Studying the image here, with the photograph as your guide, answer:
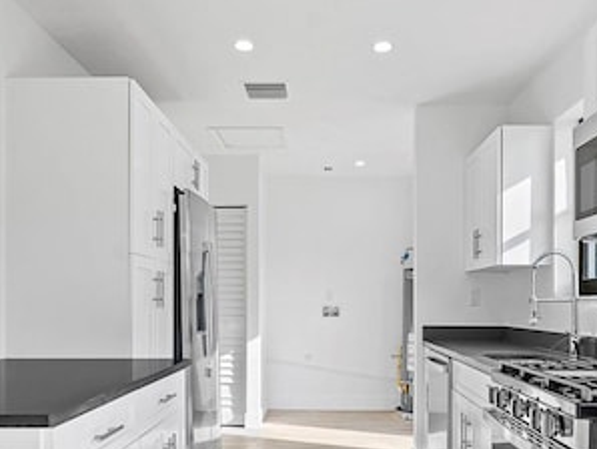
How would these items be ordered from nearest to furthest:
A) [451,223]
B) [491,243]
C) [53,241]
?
1. [53,241]
2. [491,243]
3. [451,223]

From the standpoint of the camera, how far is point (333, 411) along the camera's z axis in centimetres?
746

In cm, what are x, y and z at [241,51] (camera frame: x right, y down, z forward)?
(-31, -95, 412)

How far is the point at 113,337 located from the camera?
328 cm

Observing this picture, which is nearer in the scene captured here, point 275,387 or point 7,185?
point 7,185

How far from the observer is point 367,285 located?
768cm

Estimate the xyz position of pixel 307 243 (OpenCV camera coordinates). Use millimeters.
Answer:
(105, 221, 7725)

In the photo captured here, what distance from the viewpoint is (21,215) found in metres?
3.34

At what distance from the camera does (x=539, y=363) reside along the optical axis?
258cm

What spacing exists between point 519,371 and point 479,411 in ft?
2.83

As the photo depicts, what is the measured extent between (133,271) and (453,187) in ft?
8.42

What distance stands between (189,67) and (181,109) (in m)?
0.93

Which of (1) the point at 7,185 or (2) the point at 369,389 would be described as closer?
(1) the point at 7,185

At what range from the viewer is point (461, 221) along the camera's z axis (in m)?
5.01

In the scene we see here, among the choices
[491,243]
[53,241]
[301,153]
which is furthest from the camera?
[301,153]

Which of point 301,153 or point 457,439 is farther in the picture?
point 301,153

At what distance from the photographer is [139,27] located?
12.4 feet

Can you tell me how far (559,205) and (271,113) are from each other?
225 cm

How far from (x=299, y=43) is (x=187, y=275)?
55.8 inches

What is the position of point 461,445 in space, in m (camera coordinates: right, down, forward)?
(0.82, 1.11, 3.46)

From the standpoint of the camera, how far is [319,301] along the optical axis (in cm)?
765

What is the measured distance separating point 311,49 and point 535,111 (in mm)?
1462

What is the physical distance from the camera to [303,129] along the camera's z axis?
5.80 meters
